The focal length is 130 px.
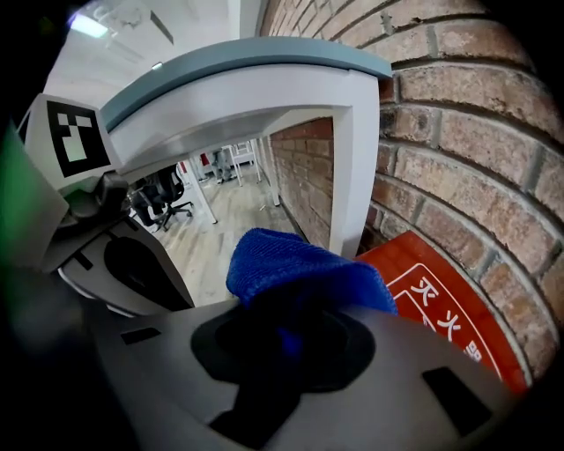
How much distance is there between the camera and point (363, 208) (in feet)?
0.729

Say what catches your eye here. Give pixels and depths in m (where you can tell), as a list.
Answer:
- red box (441, 308)
- cloth (290, 263): 0.069 m
- brick wall (457, 142)

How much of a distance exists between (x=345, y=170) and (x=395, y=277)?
0.535 ft

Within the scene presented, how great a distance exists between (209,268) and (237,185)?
1.822m

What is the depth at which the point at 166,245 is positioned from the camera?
3.880 feet

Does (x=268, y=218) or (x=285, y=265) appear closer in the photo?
(x=285, y=265)

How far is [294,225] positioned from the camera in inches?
41.64

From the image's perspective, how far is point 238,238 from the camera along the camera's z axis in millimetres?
1091

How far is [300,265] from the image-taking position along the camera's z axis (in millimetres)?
69

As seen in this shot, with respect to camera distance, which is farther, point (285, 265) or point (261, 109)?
point (261, 109)

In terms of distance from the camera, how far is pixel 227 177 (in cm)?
281.0

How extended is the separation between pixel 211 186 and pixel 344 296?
3.240 metres

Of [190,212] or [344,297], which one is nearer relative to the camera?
[344,297]

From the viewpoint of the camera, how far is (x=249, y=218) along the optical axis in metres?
1.304

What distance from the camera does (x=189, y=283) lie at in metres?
0.773

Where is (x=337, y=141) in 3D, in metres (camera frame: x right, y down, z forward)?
(0.082, -0.134, 0.180)

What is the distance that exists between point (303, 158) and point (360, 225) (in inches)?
15.63

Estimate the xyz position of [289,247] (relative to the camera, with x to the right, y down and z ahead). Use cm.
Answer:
(0.3, 1.2, 7.4)
